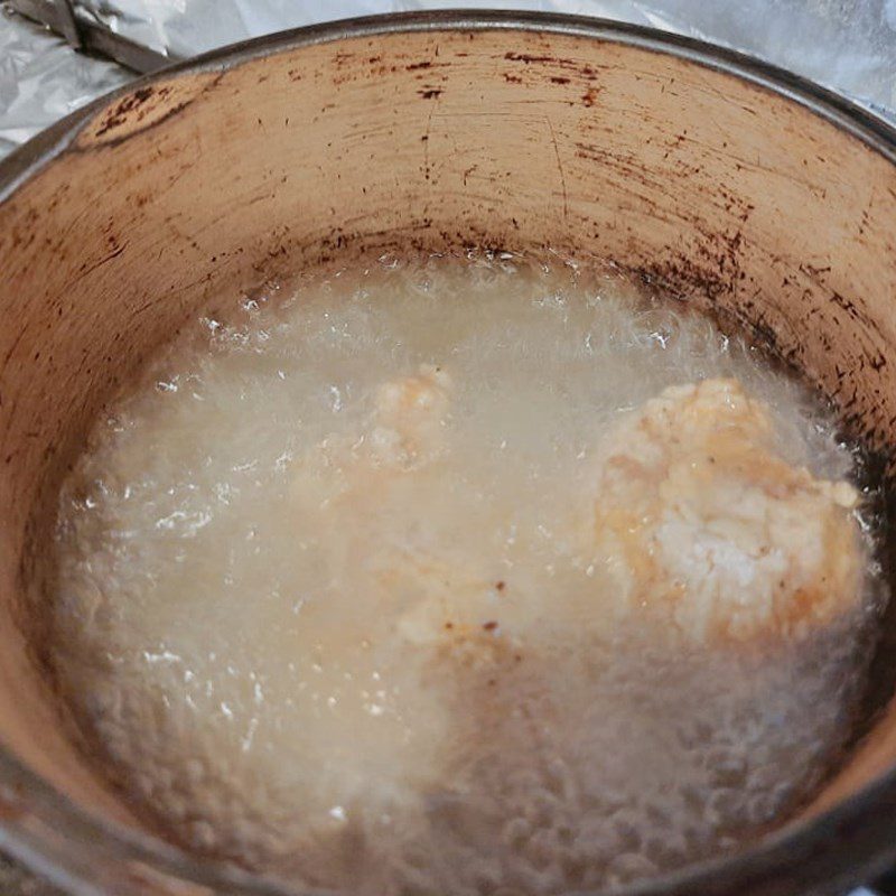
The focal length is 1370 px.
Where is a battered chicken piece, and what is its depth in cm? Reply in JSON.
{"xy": [721, 520], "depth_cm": 35.2}
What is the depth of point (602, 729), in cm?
33.8
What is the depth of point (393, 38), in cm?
39.4
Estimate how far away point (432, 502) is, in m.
0.377
